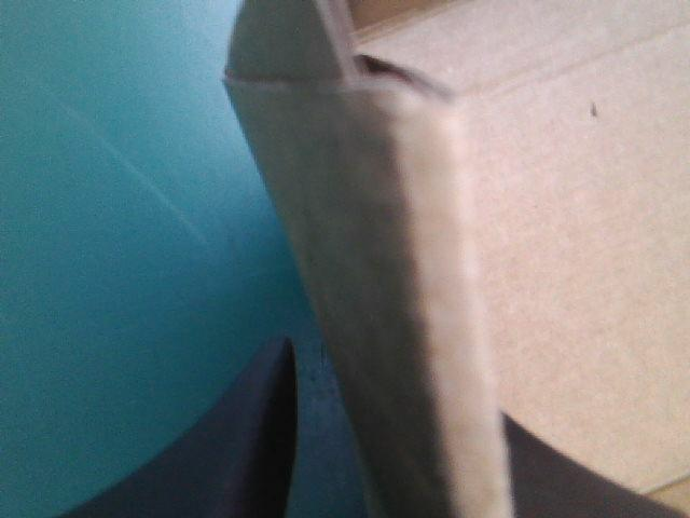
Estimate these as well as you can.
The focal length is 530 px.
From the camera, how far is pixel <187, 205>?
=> 21.2 cm.
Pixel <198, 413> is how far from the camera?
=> 21.9 cm.
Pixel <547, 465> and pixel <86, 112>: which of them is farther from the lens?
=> Pixel <86, 112>.
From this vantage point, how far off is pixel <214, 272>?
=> 21.5 cm.
